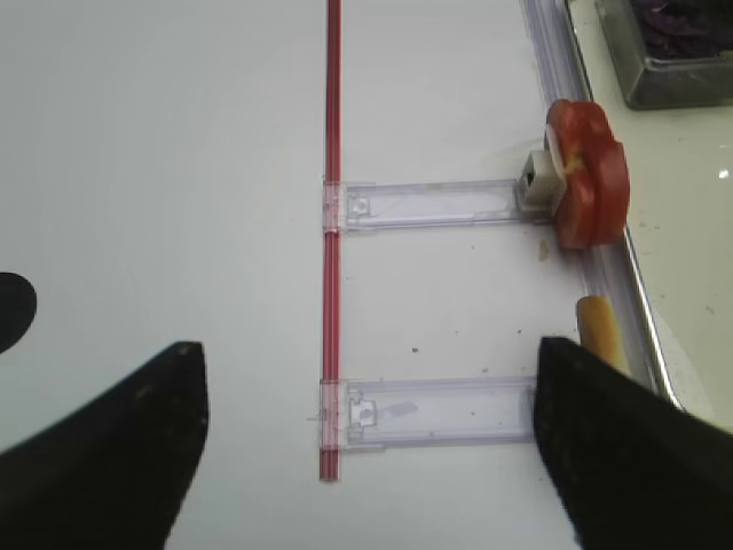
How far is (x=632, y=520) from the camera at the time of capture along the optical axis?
3.19 inches

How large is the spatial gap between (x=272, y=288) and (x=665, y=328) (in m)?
0.243

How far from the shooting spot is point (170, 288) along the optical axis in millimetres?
369

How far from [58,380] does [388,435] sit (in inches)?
8.00

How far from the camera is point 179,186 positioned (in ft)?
1.326

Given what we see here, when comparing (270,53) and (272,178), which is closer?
(272,178)

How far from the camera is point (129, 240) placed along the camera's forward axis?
1.268 feet

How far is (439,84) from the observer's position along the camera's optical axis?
434mm

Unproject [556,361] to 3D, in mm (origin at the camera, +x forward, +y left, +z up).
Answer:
(107, -36, -21)

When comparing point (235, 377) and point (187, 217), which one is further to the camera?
point (187, 217)

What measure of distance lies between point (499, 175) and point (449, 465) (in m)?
0.196

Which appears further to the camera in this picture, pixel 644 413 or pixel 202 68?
pixel 202 68

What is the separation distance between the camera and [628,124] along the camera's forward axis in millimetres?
407

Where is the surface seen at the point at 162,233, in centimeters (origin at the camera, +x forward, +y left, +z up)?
(38.8, 14.2, 1.0)

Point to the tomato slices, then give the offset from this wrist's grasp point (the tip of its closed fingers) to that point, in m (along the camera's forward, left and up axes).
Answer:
[590,189], offset (0.194, -0.123, 0.061)

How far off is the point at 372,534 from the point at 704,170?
31.8 cm

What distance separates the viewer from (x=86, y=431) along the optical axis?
0.265 ft

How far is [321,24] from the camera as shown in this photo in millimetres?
469
